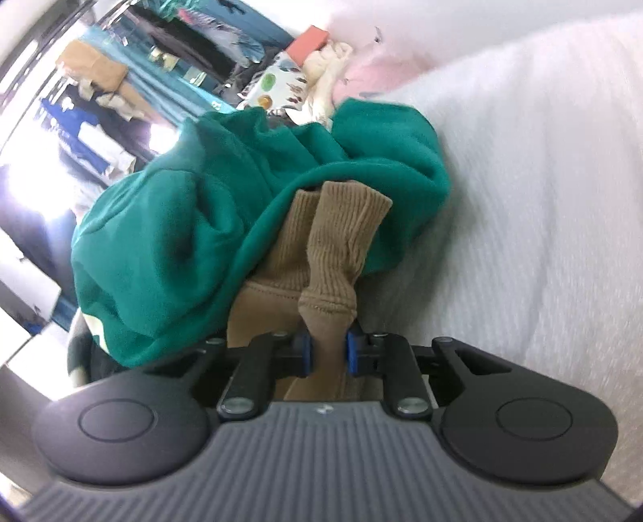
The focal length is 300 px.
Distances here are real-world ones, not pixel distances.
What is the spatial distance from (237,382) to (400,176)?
132mm

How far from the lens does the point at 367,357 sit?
0.316 feet

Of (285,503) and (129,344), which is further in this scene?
(129,344)

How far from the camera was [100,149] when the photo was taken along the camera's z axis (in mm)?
841

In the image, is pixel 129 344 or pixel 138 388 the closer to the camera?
pixel 138 388

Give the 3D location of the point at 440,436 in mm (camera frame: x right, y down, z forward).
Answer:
(23, 36, 48)

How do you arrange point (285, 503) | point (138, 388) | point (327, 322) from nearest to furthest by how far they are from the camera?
point (285, 503) < point (138, 388) < point (327, 322)

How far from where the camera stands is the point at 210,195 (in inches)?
6.33

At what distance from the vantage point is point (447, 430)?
0.048m

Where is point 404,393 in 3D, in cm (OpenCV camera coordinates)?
(1.8, 3.2, 6.2)

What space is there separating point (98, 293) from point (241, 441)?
18.6cm

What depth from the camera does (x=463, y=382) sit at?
6.3cm

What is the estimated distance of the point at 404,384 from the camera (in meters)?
0.066

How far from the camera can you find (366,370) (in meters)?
0.097

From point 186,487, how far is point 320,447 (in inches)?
0.99

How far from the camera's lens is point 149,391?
56mm

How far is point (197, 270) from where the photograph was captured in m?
0.148

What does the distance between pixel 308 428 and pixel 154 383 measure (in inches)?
1.53

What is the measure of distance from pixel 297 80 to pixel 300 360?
1.443m

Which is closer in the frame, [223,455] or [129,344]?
[223,455]

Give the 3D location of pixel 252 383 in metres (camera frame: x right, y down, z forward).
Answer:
(-0.018, 0.031, 0.067)

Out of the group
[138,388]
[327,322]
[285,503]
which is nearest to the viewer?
[285,503]
